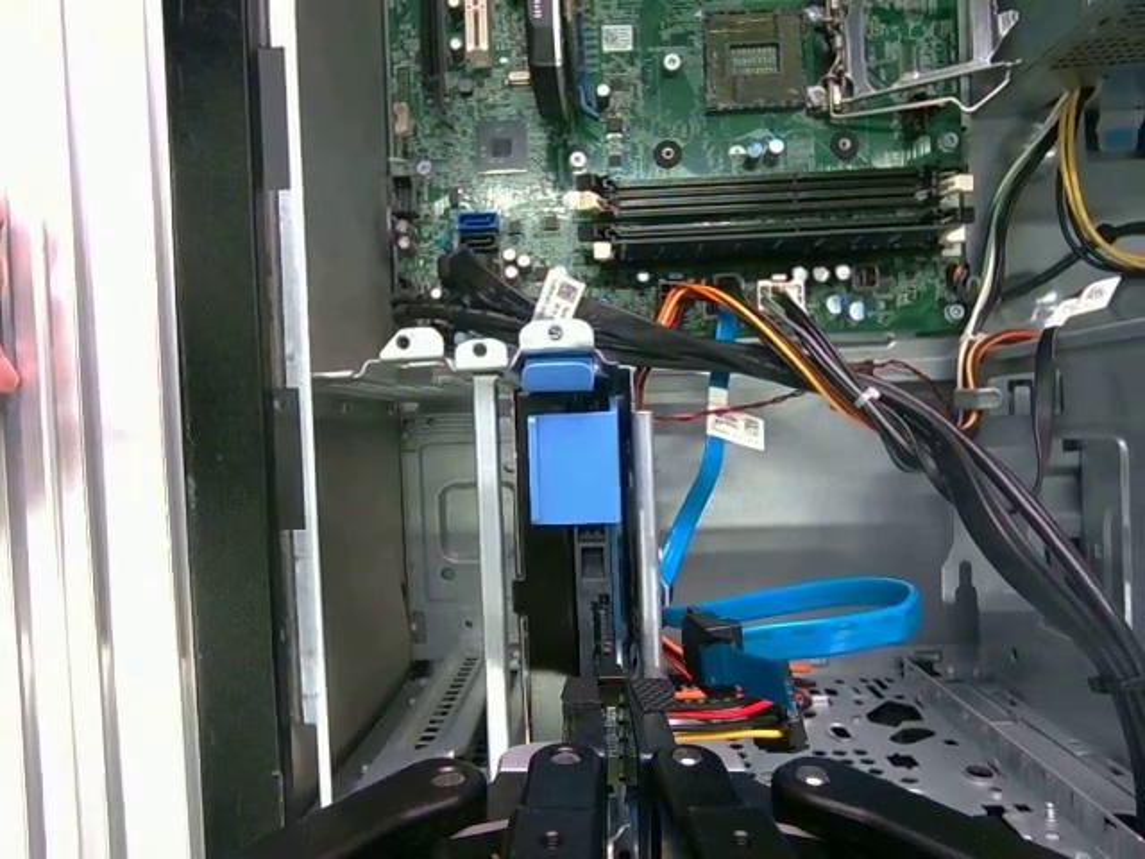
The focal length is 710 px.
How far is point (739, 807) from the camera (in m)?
0.092
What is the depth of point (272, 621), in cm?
15.5
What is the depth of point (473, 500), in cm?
32.4
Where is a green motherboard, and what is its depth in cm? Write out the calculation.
Position in the image: (689, 117)
Edges: (390, 166), (959, 166)
Size in the image = 959 - 390 = 569 px
Actual size: about 24.1 cm
Depth = focal length * actual size / size in the image = 710 * 24.1 / 569 = 30.1 cm
